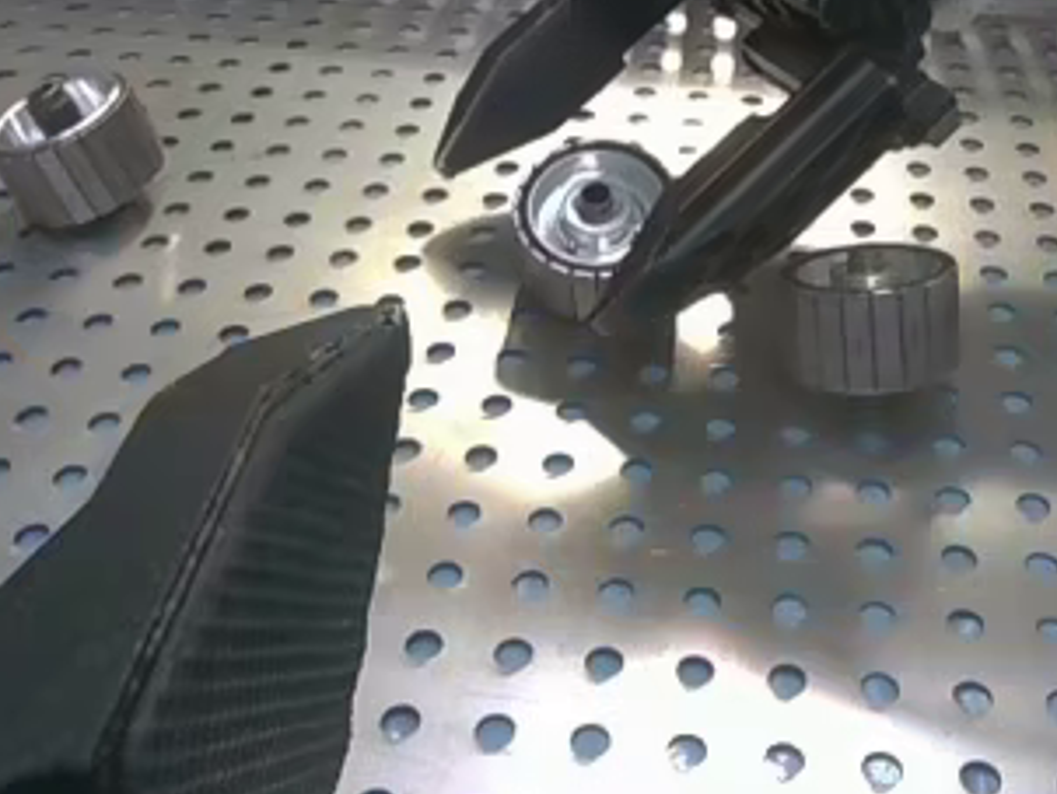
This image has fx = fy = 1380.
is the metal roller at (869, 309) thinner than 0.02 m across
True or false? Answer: false
